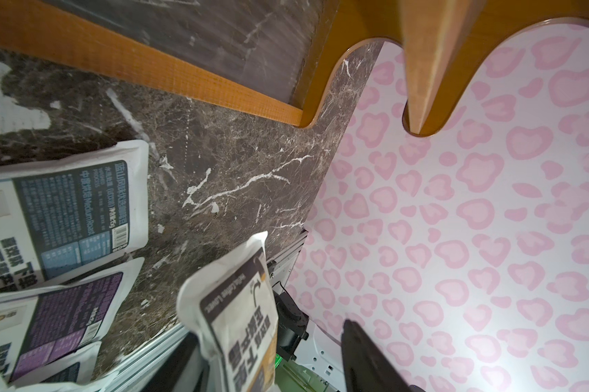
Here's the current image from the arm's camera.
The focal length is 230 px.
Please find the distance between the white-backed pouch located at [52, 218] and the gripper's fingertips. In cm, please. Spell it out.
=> fifteen centimetres
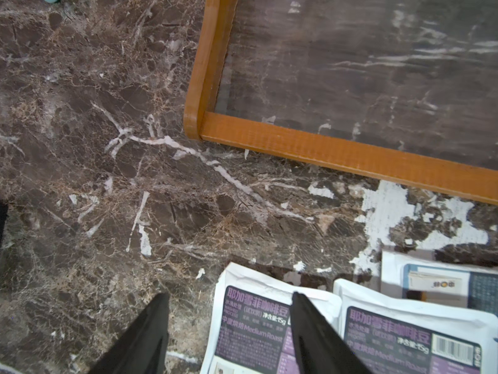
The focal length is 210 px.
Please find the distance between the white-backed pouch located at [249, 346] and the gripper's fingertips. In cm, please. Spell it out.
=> ten centimetres
